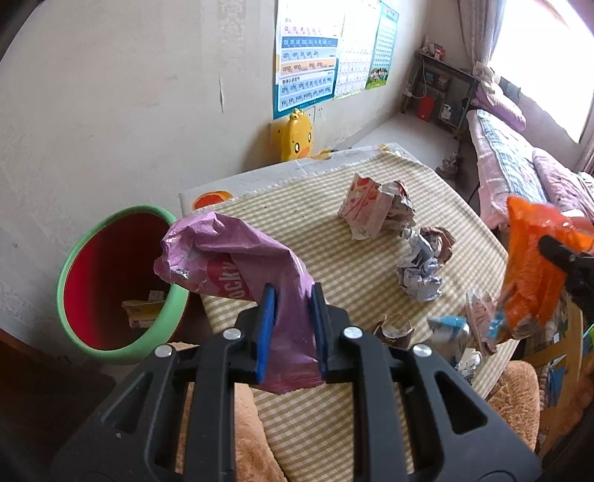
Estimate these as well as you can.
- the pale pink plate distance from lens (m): Pale pink plate not found.
- nearest pick (the spot at pixel 480,144, the spot at pixel 468,156): spot at pixel 480,144
- lens-to-crumpled purple wrapper distance (m): 0.131
